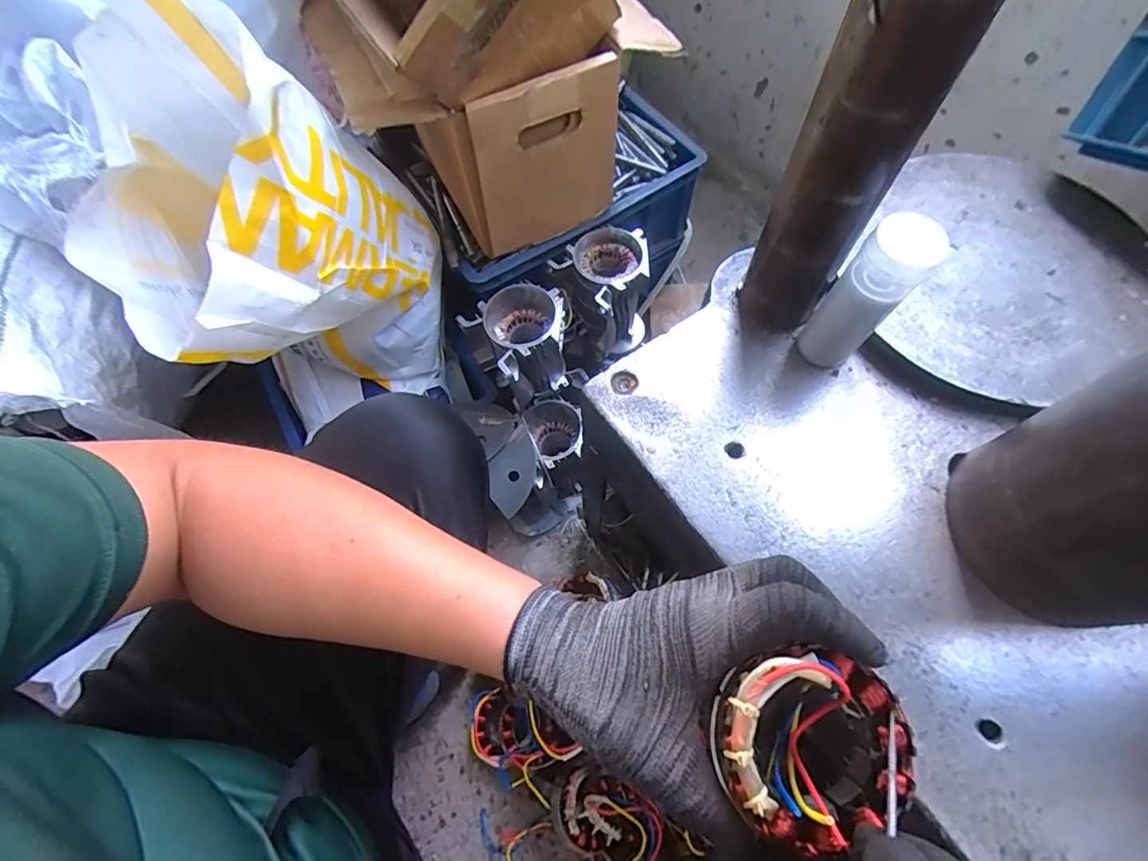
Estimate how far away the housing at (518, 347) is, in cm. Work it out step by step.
Endpoints: (530, 283), (530, 397)
Actual size ≈ 15.8 cm
Size in pixels = 397 − 283 = 114 px
Focal length ≈ 510 px
Depth = focal length × actual size / size in pixels = 510 × 15.8 / 114 = 70.7 cm
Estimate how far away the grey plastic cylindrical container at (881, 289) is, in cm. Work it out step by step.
Endpoints: (933, 220), (802, 356)
Actual size ≈ 13.6 cm
Size in pixels = √((933 − 802)² + (356 − 220)²) = 189 px
Depth = focal length × actual size / size in pixels = 510 × 13.6 / 189 = 36.7 cm
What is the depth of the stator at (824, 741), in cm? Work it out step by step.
Endpoints: (809, 647), (808, 860)
Actual size ≈ 9.8 cm
Size in pixels = √((809 − 808)² + (860 − 647)²) = 213 px
Depth = focal length × actual size / size in pixels = 510 × 9.8 / 213 = 23.5 cm
